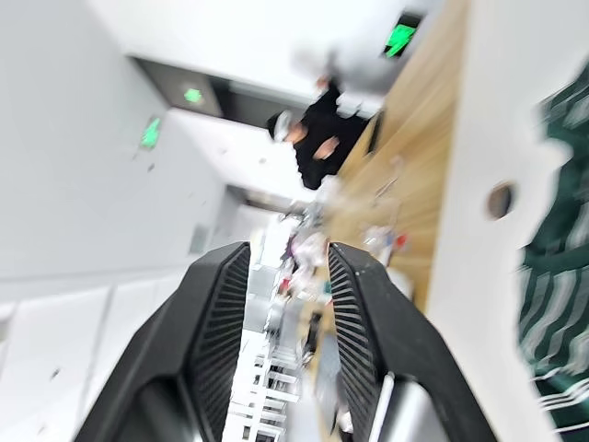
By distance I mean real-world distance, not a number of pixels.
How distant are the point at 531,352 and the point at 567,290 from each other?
0.218ft

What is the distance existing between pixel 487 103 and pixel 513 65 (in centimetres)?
5.4

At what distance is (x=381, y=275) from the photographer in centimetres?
7.2

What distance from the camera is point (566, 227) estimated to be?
25.3 cm

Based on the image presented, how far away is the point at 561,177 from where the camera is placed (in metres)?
0.268

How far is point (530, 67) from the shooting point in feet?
1.120

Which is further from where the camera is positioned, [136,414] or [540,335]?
[540,335]

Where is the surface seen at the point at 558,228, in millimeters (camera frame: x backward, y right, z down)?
(-260, 245, -7)

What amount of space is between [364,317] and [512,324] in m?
0.314

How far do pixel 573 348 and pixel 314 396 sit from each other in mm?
961

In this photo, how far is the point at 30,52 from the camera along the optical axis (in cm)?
130.3

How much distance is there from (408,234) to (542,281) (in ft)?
1.058

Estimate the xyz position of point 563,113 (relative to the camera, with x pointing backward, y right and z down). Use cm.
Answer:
(-27.8, 27.1, -12.4)

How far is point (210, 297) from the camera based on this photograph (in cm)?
6.5

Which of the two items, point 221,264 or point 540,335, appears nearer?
point 221,264

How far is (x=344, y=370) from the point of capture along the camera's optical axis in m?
0.074

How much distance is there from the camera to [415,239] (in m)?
0.550

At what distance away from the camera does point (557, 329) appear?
0.238 m

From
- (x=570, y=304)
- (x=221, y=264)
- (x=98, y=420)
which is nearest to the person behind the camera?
(x=98, y=420)

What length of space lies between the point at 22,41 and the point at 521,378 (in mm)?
2075

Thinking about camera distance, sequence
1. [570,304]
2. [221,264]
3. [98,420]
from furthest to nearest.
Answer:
1. [570,304]
2. [221,264]
3. [98,420]

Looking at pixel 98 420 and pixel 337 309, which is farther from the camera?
pixel 337 309

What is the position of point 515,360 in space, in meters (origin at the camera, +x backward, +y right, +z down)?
(-0.274, 0.216, 0.123)
